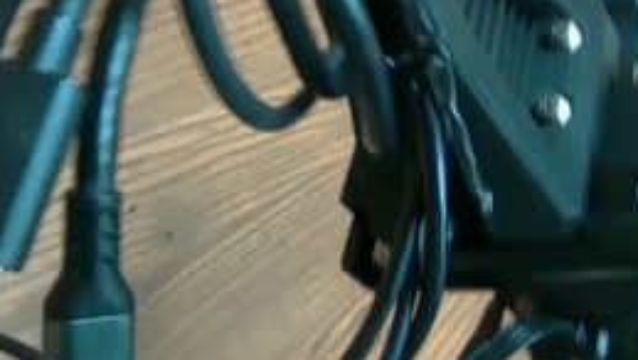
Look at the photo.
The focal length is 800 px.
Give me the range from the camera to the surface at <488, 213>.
Roughly 17.2 centimetres from the viewpoint.
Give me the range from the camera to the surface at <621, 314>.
Roughly 20.9 centimetres from the viewpoint.
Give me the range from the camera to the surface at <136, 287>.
Roughly 44.4 centimetres from the viewpoint.
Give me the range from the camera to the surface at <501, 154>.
Roughly 16.2 centimetres from the viewpoint.
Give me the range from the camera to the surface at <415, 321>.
Roughly 18.3 centimetres from the viewpoint.
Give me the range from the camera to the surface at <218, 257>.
Roughly 49.4 centimetres from the viewpoint.
